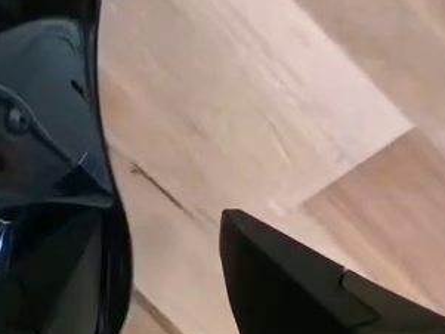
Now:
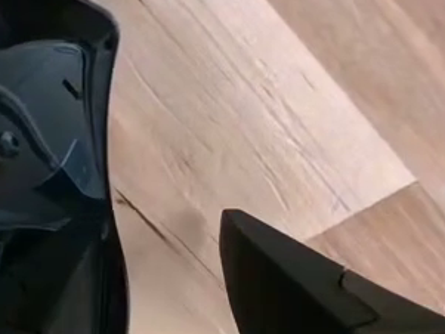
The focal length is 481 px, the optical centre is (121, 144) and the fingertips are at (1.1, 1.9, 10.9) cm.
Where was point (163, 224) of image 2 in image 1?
[174, 188]
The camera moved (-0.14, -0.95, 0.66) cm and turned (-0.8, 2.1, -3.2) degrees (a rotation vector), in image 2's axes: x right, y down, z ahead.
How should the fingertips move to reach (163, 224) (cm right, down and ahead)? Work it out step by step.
In image 1: (174, 188)
Lens distortion: small
Corrected for the turn = (174, 188) rotated by (0.8, -2.1, 3.2) degrees = (154, 183)
Disparity in y = 183 - 224 = -41 px
Pixels from centre = 183 - 144 = 39 px
Depth = (focal length * move down - pixels from centre * move ahead) / disparity = (481 * (-0.95) - 39 * 0.66) / (-41) = (-456.95 - 25.74) / (-41) = -482.69 / (-41) = 11.8 cm
Right of the camera = (x - centre x) * depth / focal length = (163 - 121) * 11.8 / 481 = 1.0 cm
Down from the camera = (y - centre y) * depth / focal length = (224 - 144) * 11.8 / 481 = 2.0 cm
Offset = (right, down, depth) - fingertips = (1.0, 2.0, 11.8) - (1.1, 1.9, 10.9) = (-0.1, 0.1, 0.9) cm
Would the fingertips close on that exact spot? maybe
